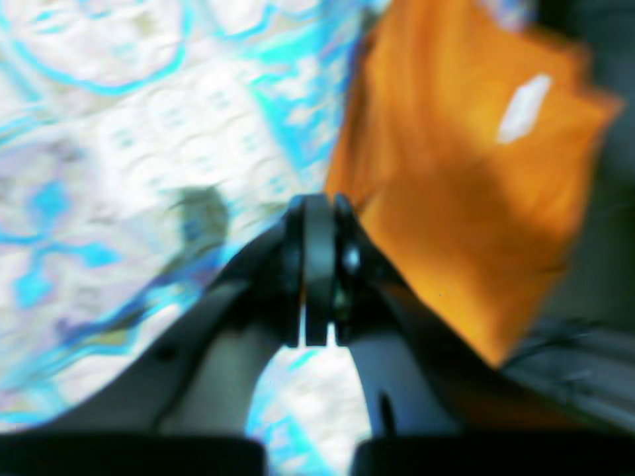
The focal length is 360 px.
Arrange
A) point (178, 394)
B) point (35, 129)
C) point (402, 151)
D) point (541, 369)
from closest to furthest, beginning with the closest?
point (178, 394)
point (35, 129)
point (402, 151)
point (541, 369)

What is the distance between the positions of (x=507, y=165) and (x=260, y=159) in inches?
6.12

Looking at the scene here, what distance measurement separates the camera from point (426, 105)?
21.3 cm

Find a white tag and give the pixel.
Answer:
[524, 109]

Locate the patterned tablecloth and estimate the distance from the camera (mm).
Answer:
(87, 131), 176 mm

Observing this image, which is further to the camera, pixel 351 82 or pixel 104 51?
pixel 351 82

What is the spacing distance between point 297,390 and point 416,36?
21.9 centimetres

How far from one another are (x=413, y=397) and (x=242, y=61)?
0.190m

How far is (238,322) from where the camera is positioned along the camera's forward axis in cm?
7.6

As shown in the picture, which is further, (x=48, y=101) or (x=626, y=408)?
(x=626, y=408)

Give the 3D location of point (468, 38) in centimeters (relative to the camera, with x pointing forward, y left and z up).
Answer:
(21.4, -9.0, 11.9)

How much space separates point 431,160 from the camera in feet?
0.718

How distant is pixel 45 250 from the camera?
173 mm

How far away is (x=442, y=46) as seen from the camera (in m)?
0.209

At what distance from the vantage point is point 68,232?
0.575 feet

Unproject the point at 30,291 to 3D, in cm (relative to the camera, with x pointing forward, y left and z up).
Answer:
(17.1, 13.8, -2.6)

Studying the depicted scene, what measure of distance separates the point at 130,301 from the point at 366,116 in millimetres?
166

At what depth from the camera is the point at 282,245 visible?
9.5cm

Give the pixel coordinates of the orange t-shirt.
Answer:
(458, 198)

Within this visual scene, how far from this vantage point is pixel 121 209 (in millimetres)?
182
